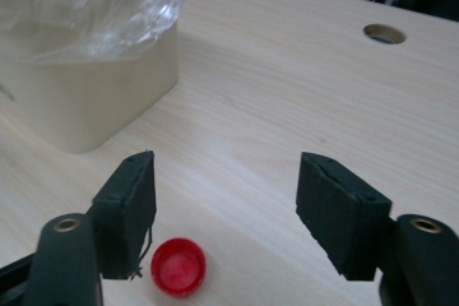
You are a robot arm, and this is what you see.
1. Quick one: is the cap at 179,267 under 50mm wide?
yes
2. What's the range from the camera to the cap at 179,267, in millimetres?
169mm
